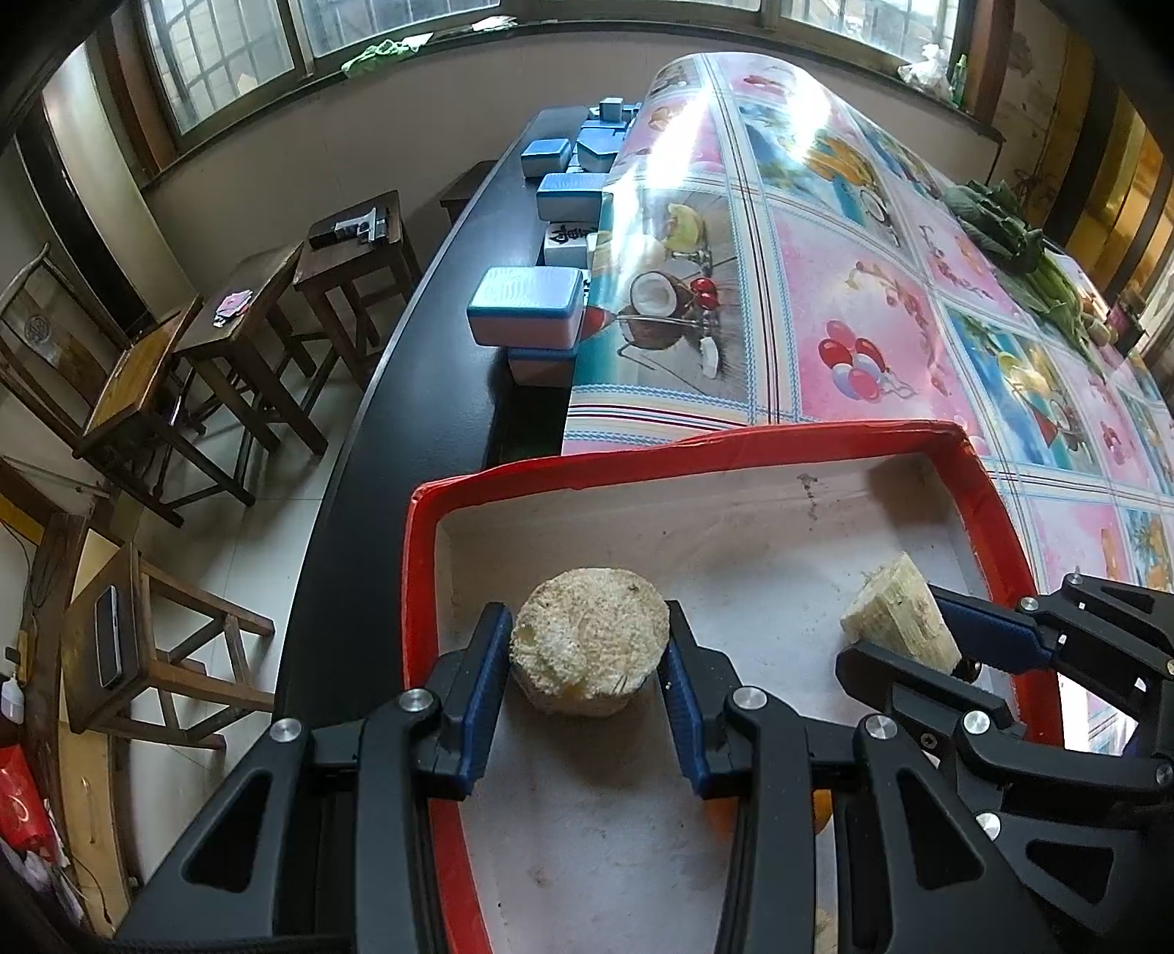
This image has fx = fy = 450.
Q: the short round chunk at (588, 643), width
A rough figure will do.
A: 0.04 m.
